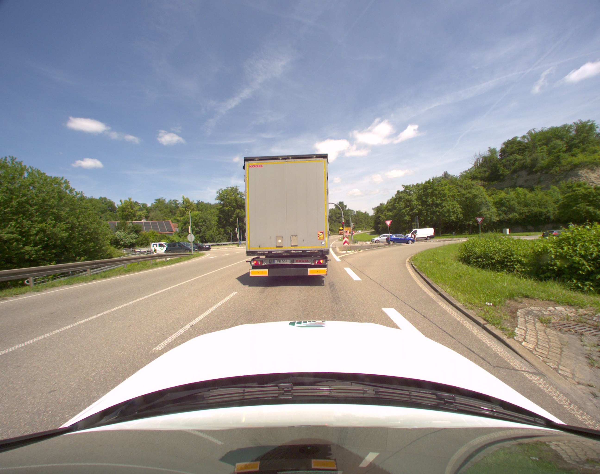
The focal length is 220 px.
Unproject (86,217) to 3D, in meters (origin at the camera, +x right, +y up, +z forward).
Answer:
(-15.90, 1.30, 16.39)

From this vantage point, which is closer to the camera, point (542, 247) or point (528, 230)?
point (542, 247)

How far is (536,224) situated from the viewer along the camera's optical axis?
52.8 meters

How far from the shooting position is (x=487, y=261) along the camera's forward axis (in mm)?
8973

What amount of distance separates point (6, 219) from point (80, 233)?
3.32 m

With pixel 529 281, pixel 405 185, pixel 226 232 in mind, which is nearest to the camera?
pixel 529 281

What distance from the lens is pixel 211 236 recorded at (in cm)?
5389

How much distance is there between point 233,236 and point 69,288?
4968 cm

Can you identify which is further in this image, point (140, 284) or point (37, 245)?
point (37, 245)

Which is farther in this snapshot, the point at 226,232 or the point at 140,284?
the point at 226,232

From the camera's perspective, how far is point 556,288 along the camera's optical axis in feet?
15.3

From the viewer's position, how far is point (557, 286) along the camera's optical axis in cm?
509

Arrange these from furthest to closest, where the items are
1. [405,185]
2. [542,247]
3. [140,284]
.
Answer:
[405,185] > [140,284] > [542,247]

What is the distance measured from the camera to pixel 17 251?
12.7 m

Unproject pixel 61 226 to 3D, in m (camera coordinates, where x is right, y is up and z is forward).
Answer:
(-15.27, 0.57, 14.11)

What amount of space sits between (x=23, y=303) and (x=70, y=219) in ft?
40.0

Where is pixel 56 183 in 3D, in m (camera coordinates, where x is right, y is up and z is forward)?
(-16.43, 3.40, 14.90)

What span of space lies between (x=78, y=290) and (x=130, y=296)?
2756 mm

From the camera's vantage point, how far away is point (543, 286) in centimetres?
489

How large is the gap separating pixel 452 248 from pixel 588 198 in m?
46.2

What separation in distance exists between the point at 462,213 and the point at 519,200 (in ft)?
64.5

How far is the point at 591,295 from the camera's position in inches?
176

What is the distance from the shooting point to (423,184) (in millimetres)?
49941
